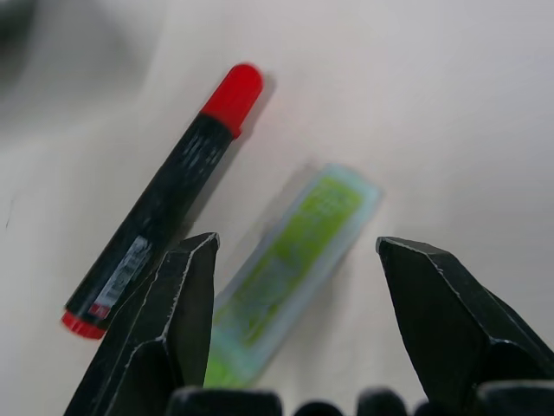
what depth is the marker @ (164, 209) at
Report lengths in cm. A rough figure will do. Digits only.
13
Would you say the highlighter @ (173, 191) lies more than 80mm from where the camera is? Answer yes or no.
yes
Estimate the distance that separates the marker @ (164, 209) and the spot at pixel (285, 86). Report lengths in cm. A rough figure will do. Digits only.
8
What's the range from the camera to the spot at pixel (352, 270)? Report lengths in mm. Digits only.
126
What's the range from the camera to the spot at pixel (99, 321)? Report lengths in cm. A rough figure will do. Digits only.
12
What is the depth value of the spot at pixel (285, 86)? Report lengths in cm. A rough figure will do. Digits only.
16
